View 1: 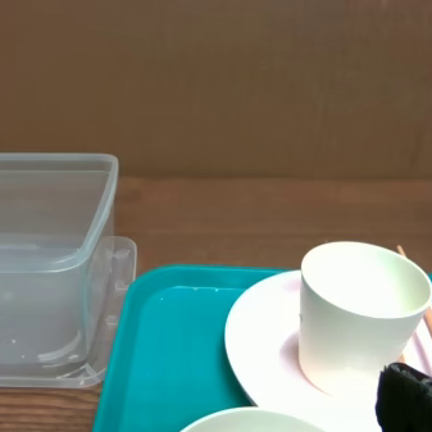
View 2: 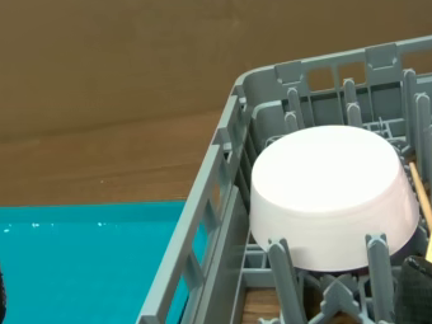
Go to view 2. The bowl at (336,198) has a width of 11 cm.
